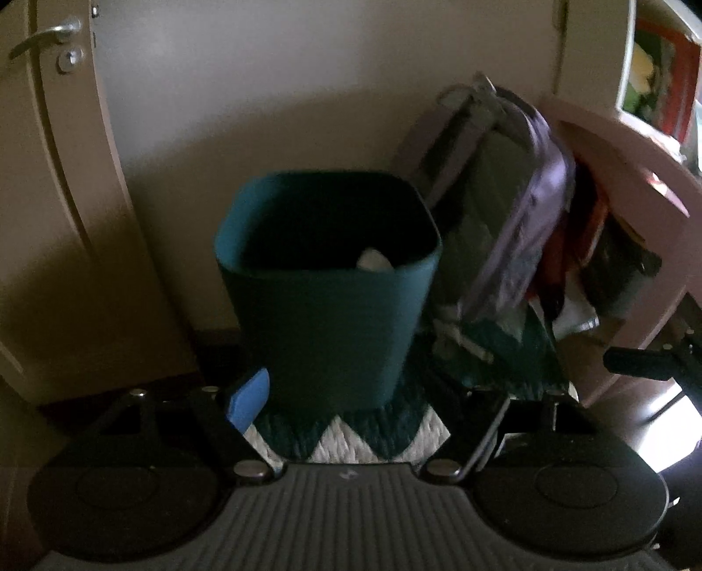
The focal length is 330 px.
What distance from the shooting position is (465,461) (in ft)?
0.207

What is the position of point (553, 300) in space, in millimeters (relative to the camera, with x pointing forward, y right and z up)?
(567, 410, -18)

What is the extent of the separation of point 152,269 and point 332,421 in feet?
1.745

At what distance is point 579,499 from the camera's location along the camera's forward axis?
4.2cm

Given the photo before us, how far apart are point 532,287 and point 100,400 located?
49.71 inches

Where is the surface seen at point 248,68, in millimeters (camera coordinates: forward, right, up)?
(491, -184, 413)

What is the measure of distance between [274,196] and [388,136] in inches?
12.92

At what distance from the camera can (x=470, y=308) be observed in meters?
0.528

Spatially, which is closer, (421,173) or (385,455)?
(385,455)

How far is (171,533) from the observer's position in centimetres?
3.9

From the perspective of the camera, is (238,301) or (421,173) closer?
(238,301)

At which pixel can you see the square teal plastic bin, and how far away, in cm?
[333, 307], 29.0 cm

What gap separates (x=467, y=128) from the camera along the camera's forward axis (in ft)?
1.445

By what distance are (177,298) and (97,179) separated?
0.444 meters

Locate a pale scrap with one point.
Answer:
(373, 261)

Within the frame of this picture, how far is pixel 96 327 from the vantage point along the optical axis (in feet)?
2.255

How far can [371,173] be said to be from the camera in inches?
16.70

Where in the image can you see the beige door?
(66, 185)

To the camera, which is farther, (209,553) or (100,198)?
(100,198)

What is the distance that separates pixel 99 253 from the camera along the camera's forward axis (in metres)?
0.574

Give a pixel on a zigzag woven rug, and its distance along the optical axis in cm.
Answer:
(351, 439), 43.9 cm
